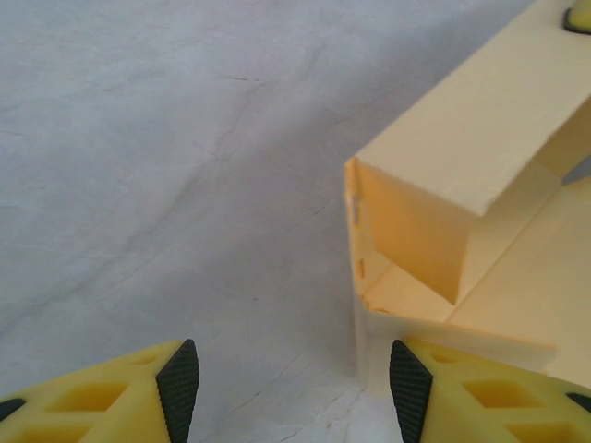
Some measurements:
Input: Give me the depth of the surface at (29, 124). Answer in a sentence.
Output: Its depth is about 23.7 cm.
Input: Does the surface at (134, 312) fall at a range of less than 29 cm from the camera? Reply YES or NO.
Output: YES
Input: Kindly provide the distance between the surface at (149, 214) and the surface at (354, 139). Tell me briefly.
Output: 13.4 cm or so.
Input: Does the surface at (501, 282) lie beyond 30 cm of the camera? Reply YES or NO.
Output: NO
